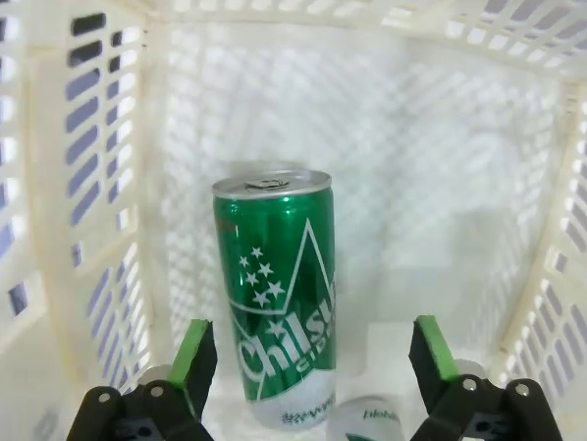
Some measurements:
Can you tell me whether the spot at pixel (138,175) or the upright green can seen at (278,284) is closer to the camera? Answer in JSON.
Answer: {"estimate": "upright green can seen at (278,284)"}
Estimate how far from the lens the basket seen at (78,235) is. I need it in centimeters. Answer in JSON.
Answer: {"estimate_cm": 11.5}
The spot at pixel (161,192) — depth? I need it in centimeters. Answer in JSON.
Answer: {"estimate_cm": 17.7}
